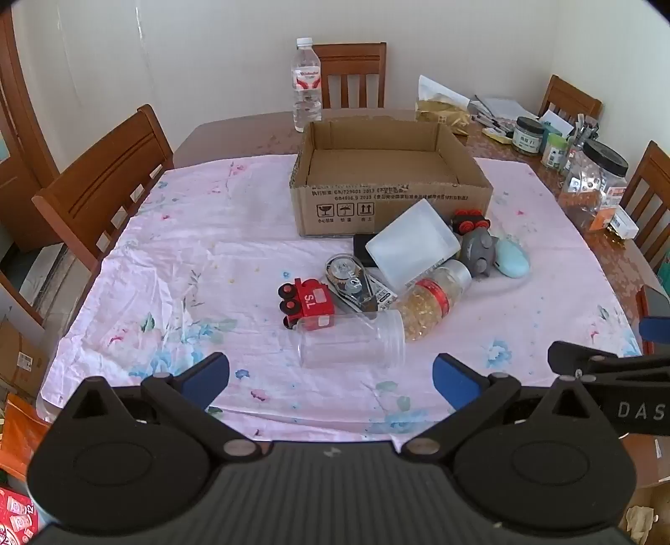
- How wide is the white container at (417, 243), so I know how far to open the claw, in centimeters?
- about 8.3 cm
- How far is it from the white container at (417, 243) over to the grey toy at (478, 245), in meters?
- about 0.078 m
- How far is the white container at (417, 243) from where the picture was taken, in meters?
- about 0.310 m
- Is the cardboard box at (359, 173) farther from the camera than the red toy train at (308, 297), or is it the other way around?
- the cardboard box
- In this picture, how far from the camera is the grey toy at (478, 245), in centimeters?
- about 32.3 cm
